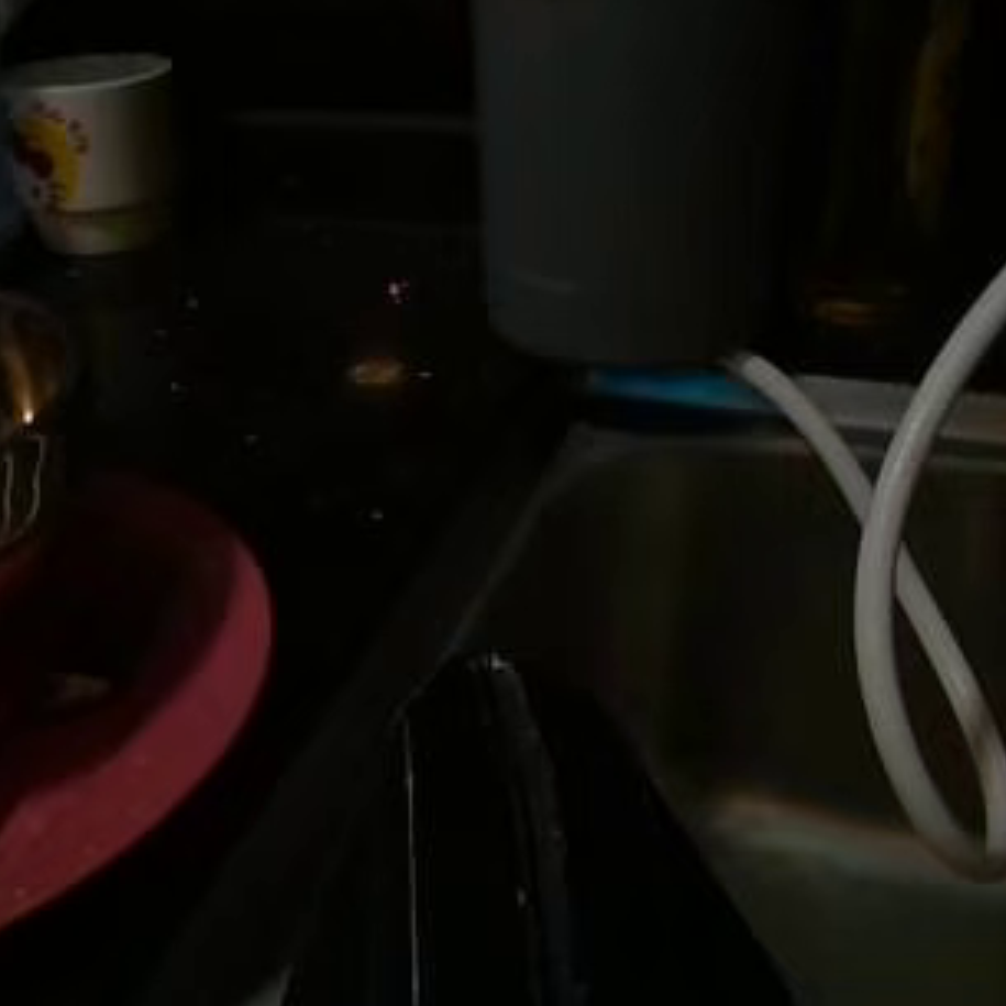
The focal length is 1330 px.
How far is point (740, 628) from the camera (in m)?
0.53
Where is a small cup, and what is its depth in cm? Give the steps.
Position in the image: (94, 120)
Edges: (84, 58), (98, 252)
Size in pixels = √((98 − 84)² + (252 − 58)²) = 195 px
Physical size ≈ 9.4 cm
Depth = focal length × physical size ÷ size in pixels = 1330 × 9.4 ÷ 195 = 64.1 cm
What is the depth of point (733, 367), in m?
0.50
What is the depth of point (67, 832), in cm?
27.6
